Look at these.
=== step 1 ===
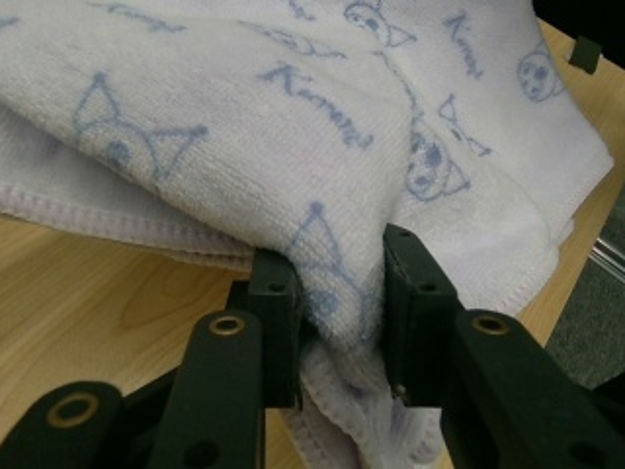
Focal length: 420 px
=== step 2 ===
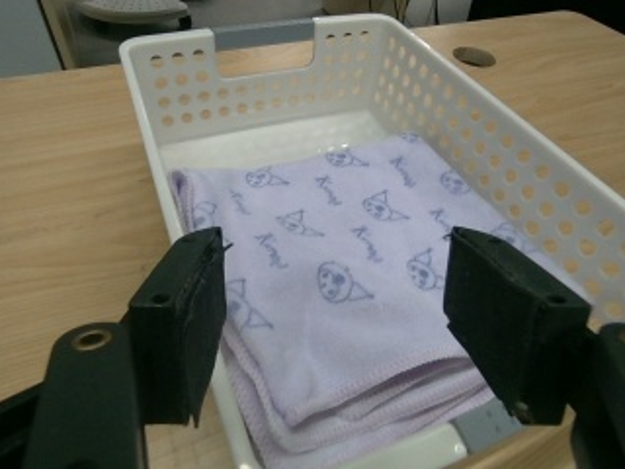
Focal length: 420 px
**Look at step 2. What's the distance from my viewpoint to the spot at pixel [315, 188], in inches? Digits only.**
10.7

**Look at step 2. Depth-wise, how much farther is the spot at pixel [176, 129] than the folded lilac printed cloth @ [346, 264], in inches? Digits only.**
4.0

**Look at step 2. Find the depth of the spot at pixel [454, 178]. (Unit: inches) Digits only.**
11.2

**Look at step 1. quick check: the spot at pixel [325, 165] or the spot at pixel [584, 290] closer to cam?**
spot at pixel [325, 165]

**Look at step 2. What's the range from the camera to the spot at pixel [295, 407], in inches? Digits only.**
6.6

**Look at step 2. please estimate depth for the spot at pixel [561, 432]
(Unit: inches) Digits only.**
8.5

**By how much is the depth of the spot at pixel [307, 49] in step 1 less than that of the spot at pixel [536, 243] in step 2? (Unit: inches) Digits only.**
6.1

